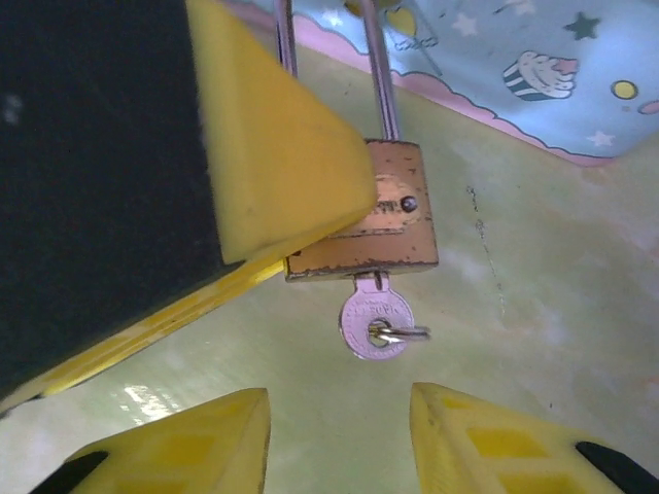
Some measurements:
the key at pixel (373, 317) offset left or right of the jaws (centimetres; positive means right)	0.6
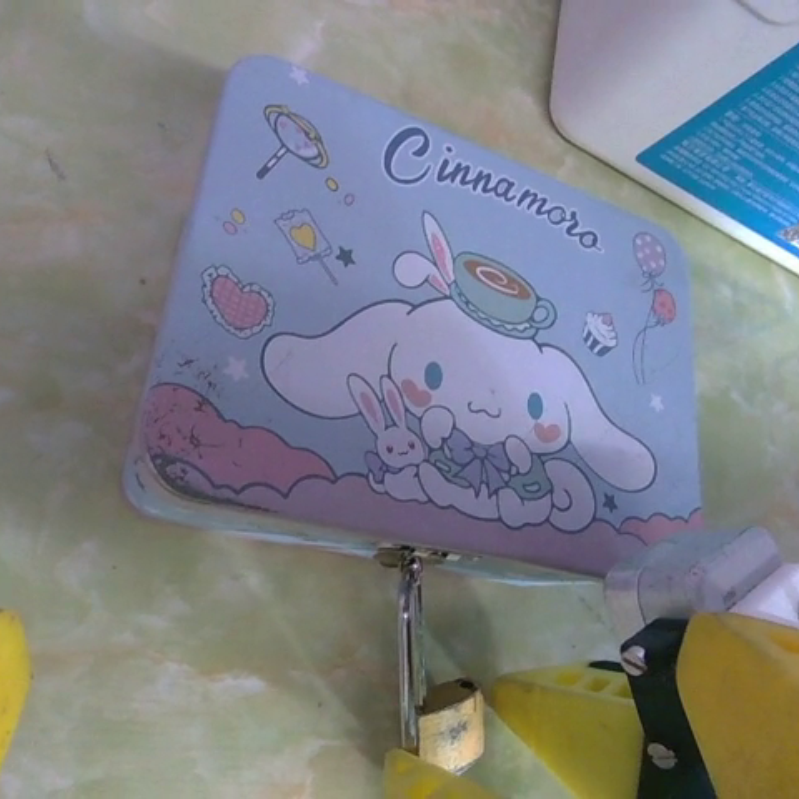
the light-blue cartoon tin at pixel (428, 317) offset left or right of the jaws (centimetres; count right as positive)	2.1
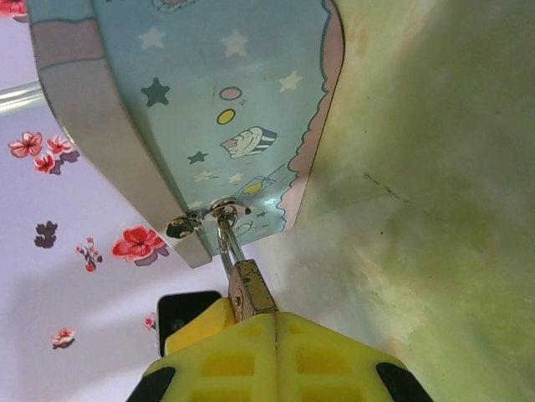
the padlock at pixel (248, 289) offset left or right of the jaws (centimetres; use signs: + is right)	-0.9
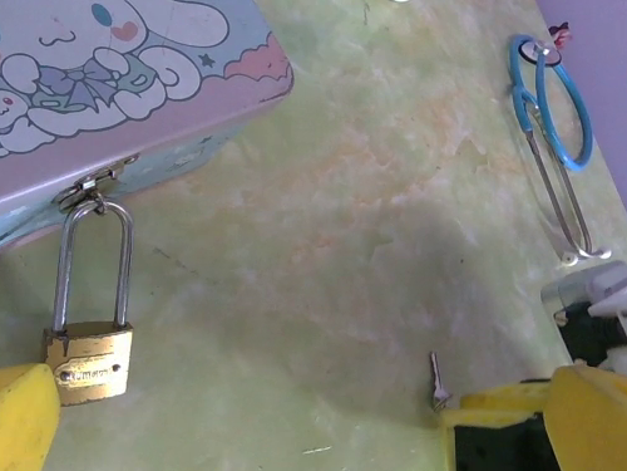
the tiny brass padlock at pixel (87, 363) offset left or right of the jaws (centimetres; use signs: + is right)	-7.4
